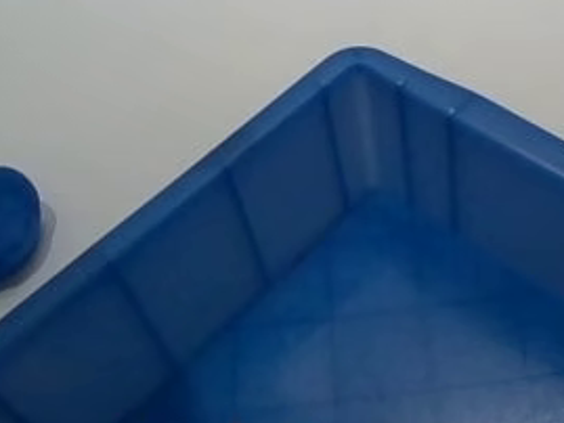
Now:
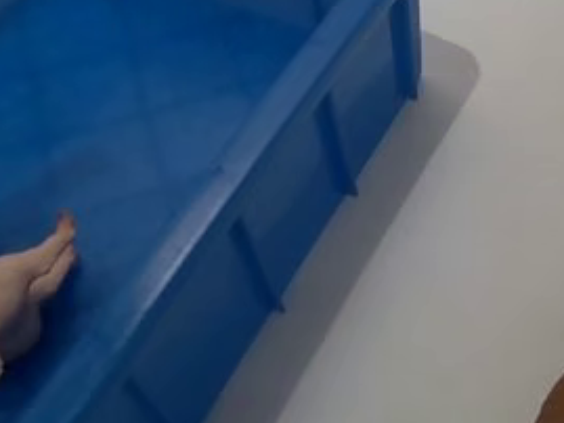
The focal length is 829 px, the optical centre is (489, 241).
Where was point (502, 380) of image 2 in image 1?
out of view
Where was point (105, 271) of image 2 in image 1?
out of view
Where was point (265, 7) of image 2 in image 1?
[557, 291]
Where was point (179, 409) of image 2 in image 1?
out of view
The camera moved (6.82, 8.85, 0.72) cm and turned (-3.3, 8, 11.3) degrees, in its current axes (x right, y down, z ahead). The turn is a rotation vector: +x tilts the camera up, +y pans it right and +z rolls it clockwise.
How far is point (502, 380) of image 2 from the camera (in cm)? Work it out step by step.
Match in image 1: out of view, so can't triangulate
Estimated depth ≈ 24.4 cm
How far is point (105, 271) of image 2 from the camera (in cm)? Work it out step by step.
Match in image 1: out of view, so can't triangulate
Estimated depth ≈ 25.5 cm
